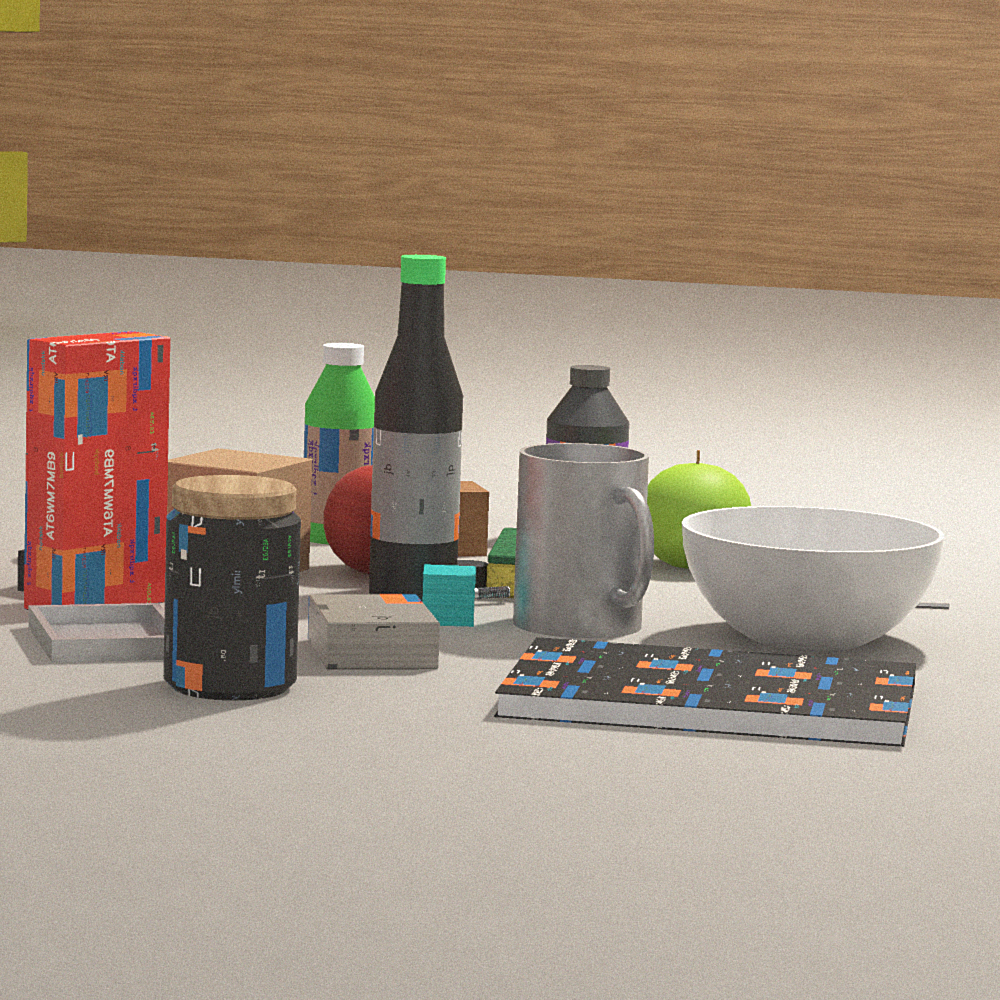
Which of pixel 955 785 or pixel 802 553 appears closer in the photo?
pixel 955 785

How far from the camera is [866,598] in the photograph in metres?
2.047

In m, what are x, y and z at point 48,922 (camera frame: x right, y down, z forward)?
(-0.201, 0.188, 1.450)

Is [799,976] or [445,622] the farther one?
[445,622]

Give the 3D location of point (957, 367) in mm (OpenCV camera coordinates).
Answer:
(510, -148, 3630)

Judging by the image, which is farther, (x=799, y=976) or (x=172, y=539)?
(x=172, y=539)

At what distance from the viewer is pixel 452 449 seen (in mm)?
2194

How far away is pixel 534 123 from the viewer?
4.490 meters

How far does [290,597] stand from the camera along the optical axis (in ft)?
6.228

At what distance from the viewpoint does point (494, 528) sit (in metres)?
2.496

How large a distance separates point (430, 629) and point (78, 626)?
0.782 feet

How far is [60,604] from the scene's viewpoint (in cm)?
210.3

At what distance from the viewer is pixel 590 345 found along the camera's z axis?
3711 millimetres

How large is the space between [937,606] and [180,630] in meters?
0.600

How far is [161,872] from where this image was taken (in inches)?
60.44

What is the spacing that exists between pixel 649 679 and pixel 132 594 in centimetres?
40.2

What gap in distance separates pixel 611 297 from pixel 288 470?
6.658 feet
